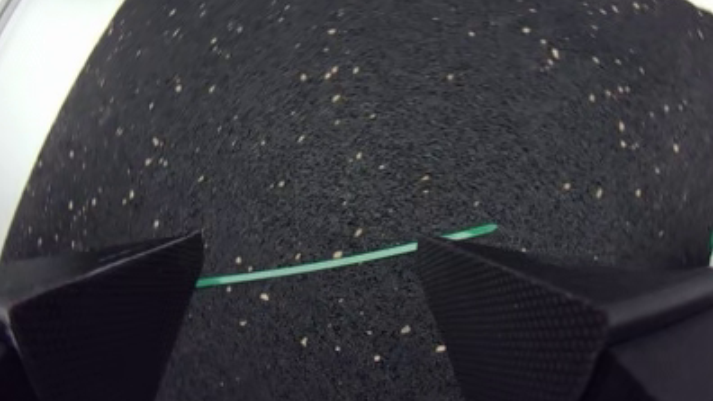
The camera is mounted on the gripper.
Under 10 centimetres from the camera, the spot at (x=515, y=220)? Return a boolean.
False

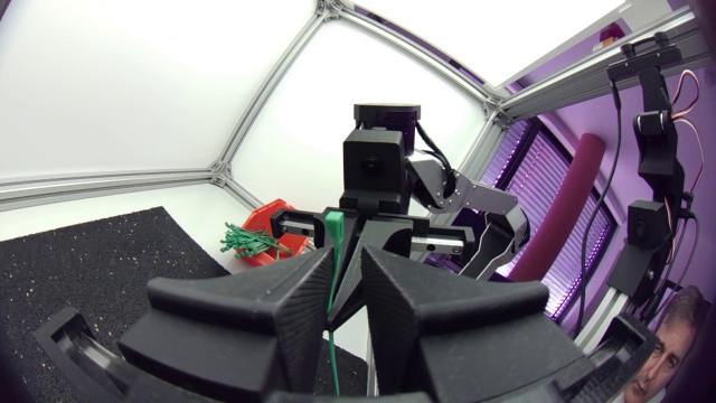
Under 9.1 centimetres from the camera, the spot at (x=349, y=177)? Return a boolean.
False

